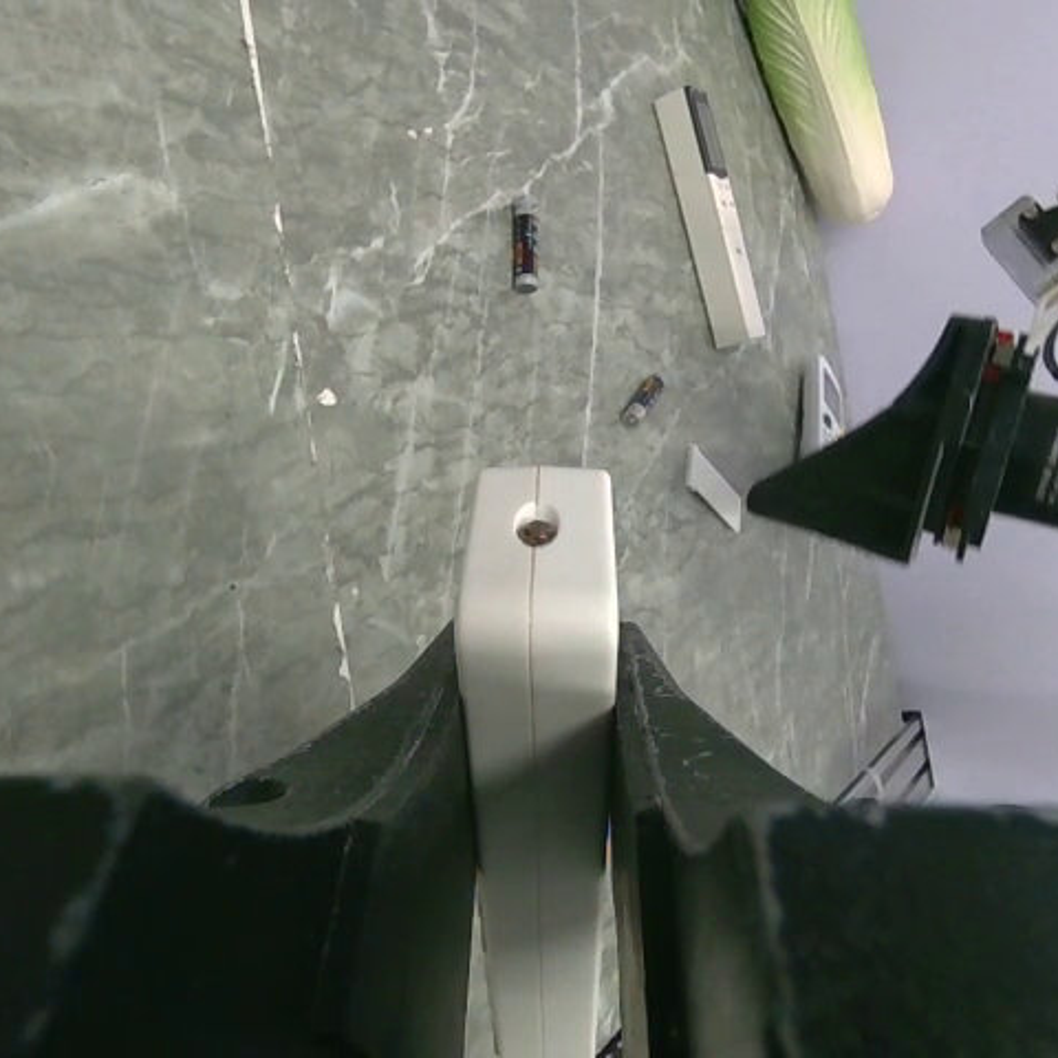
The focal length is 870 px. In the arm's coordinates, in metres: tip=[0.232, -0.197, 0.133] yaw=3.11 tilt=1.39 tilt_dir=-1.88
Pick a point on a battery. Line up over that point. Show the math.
Battery: at (527, 214)
Spot straight below the gripper: (159, 695)
Error right in the picture ≈ 0.114 m
Error up in the picture ≈ 0.223 m
Picture right, in the arm's axes = (cos(yaw), sin(yaw)) = (cos(3.11), sin(3.11)) = (-1.000, 0.032)
Picture up, in the arm's axes = (-sin(yaw), cos(yaw)) = (-0.032, -1.000)
Move = error right · picture right + error up · picture up = 0.114 · (-1.000, 0.032) + 0.223 · (-0.032, -1.000) = (-0.121, -0.219) m
Goal = tip + move = (0.232, -0.197) + (-0.121, -0.219) = (0.111, -0.416) m
Length of the move = √((-0.121)² + (-0.219)²) = 0.250 m
Already lined up (within 0.02 m)? 0.250 ≥ 0.02, so no
